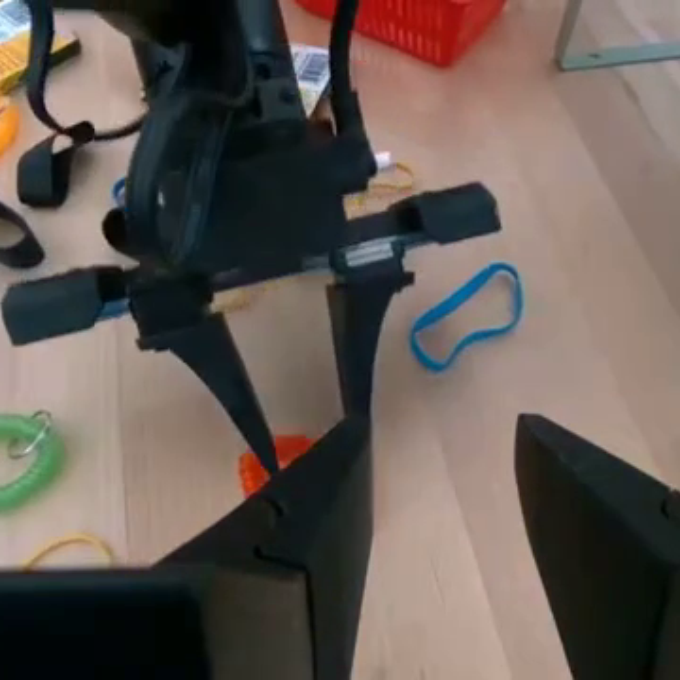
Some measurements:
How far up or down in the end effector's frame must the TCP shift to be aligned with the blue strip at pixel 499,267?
0.023 m down
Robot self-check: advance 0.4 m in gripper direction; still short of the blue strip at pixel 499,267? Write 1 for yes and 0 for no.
0
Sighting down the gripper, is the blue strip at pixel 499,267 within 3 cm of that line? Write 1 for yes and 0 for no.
0
